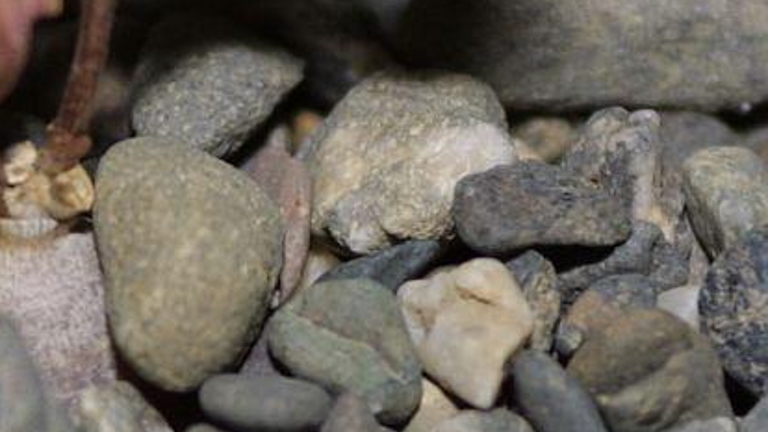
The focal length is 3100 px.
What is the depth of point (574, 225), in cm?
19.8
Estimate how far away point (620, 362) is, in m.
0.190
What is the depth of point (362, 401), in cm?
18.9
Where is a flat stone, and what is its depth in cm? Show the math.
Position in the image: (182, 258)
Opposite edges: (166, 141), (199, 384)
Size in pixels = √((199 - 166)² + (384 - 141)²) = 245 px
Actual size ≈ 1.5 cm
Depth = focal length · actual size / size in pixels = 3100 · 1.5 / 245 = 19.0 cm
